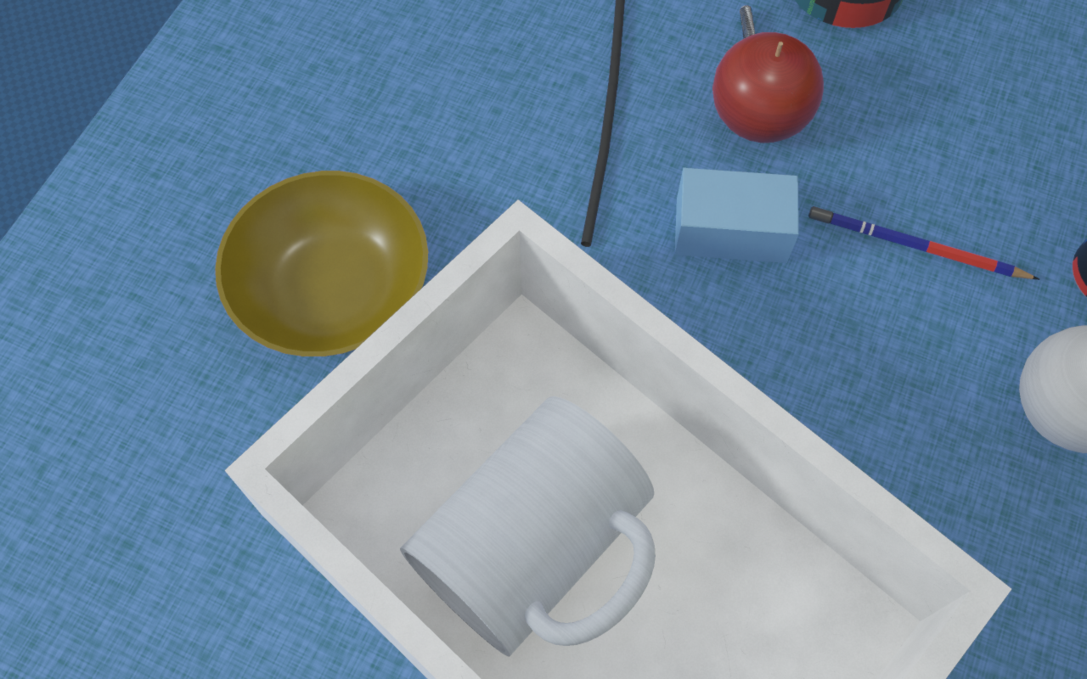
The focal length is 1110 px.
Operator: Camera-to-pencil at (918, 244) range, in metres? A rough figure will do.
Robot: The pencil at (918, 244) sits about 0.64 m away.
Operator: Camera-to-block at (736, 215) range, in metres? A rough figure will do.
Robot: The block at (736, 215) sits about 0.62 m away.
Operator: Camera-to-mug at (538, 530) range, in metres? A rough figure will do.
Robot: The mug at (538, 530) sits about 0.50 m away.
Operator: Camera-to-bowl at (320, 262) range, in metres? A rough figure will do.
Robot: The bowl at (320, 262) sits about 0.64 m away.
